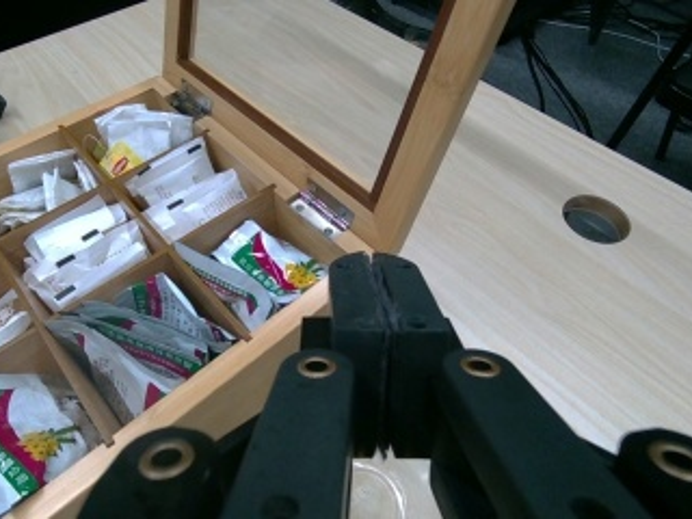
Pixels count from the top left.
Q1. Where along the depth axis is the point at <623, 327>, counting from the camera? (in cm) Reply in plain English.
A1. The distance from the camera to the point at <623, 327> comes out to 31.2 centimeters.

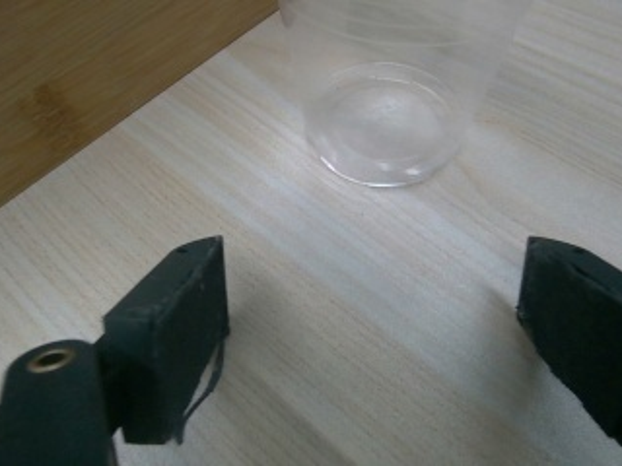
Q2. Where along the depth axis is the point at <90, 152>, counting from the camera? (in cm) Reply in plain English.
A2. The distance from the camera to the point at <90, 152> comes out to 13.6 centimeters.

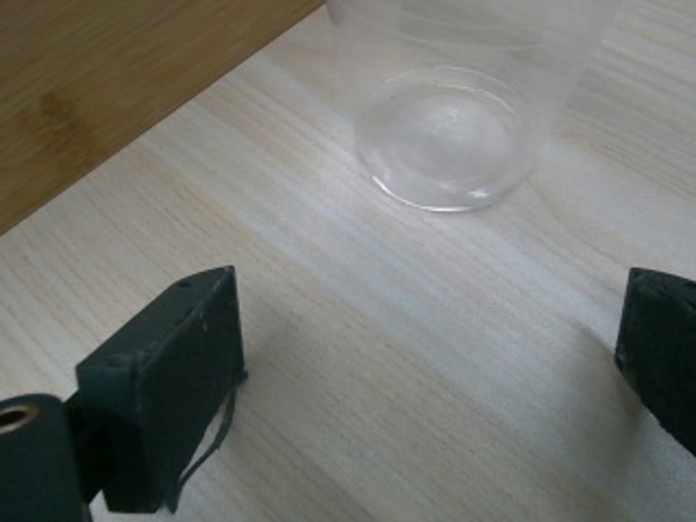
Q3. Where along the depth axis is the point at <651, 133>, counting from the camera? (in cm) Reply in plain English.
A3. The distance from the camera to the point at <651, 133> comes out to 12.7 centimeters.

